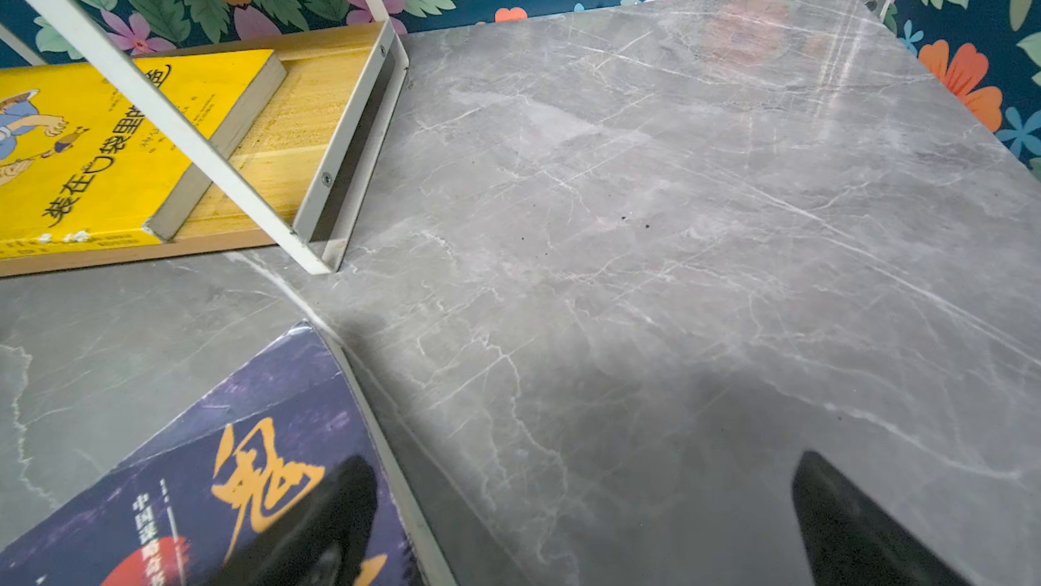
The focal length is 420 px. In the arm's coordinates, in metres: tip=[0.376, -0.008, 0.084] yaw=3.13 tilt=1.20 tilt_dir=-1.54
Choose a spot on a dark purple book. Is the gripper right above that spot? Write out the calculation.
Dark purple book: pixel (243, 488)
Spot straight below the gripper: (596, 534)
Error right in the picture ≈ -0.125 m
Error up in the picture ≈ 0.014 m
Picture right, in the arm's axes = (cos(yaw), sin(yaw)) = (cos(3.13), sin(3.13)) = (-1.000, 0.012)
Picture up, in the arm's axes = (-sin(yaw), cos(yaw)) = (-0.012, -1.000)
Move = error right × picture right + error up × picture up = -0.125 × (-1.000, 0.012) + 0.014 × (-0.012, -1.000) = (0.125, -0.015) m
New position = tip + move = (0.376, -0.008) + (0.125, -0.015) = (0.501, -0.023) m
Length of the move = √(0.125² + (-0.015)²) = 0.126 m
Lined up (within 0.02 m)? 0.126 ≥ 0.02, so no
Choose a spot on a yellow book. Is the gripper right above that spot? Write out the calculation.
Yellow book: pixel (81, 151)
Spot straight below the gripper: (596, 534)
Error right in the picture ≈ -0.274 m
Error up in the picture ≈ 0.164 m
Picture right, in the arm's axes = (cos(yaw), sin(yaw)) = (cos(3.13), sin(3.13)) = (-1.000, 0.012)
Picture up, in the arm's axes = (-sin(yaw), cos(yaw)) = (-0.012, -1.000)
Move = error right × picture right + error up × picture up = -0.274 × (-1.000, 0.012) + 0.164 × (-0.012, -1.000) = (0.272, -0.167) m
New position = tip + move = (0.376, -0.008) + (0.272, -0.167) = (0.648, -0.175) m
Length of the move = √(0.272² + (-0.167)²) = 0.319 m
Lined up (within 0.02 m)? 0.319 ≥ 0.02, so no
